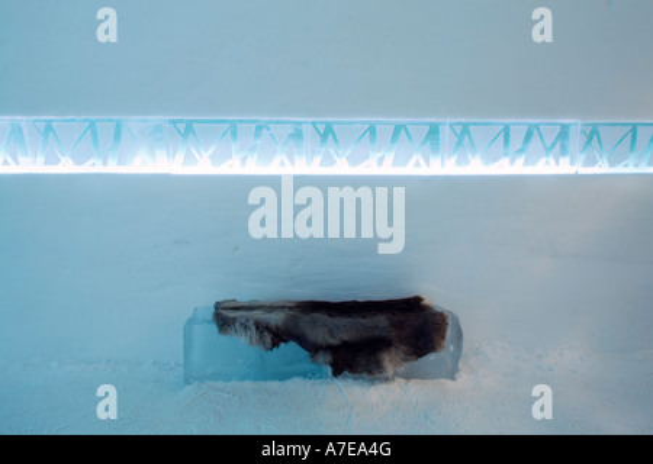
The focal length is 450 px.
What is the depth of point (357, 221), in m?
2.777
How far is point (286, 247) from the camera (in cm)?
277.2
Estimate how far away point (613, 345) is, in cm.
285.5
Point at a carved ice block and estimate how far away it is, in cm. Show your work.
Position in the image: (289, 357)
Endpoints: (185, 354), (457, 360)
Size in the image = √((457 - 185)² + (360 - 354)²) = 272 px
Actual size ≈ 148.0 cm
Distance from the camera = focal length · actual size / size in the image = 450 · 148.0 / 272 = 244.9 cm
